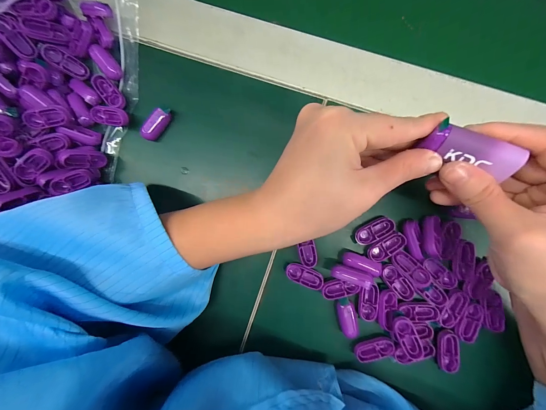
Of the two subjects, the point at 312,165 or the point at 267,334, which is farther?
the point at 267,334

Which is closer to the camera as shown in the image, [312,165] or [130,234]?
[312,165]

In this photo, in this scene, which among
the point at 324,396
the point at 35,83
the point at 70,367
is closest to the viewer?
the point at 70,367

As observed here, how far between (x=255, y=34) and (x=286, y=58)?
1.46 inches

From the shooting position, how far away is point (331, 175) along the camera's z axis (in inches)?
5.43

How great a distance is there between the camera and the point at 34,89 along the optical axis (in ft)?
0.692

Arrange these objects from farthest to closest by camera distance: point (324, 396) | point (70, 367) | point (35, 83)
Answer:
point (35, 83) > point (324, 396) > point (70, 367)

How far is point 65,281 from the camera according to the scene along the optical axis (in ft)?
0.489

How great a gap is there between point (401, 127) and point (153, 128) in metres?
0.200

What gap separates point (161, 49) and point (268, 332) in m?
0.279

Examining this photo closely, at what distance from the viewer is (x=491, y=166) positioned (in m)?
0.144

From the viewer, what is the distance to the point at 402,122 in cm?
13.9

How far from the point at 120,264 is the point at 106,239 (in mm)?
18

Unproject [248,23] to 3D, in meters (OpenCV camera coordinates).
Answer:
(-0.023, -0.168, 0.231)

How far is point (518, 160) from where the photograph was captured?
0.451ft

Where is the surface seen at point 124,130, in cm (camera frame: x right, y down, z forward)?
(-14.0, -7.0, 23.5)

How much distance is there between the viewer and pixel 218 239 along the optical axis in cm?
16.1

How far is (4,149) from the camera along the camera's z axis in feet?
0.647

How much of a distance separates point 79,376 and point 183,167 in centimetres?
16.4

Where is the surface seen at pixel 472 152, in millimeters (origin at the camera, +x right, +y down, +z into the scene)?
(115, -30, 143)

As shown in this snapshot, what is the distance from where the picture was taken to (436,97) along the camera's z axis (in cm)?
22.1

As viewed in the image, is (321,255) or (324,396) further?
(321,255)

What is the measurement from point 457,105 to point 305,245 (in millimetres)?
182
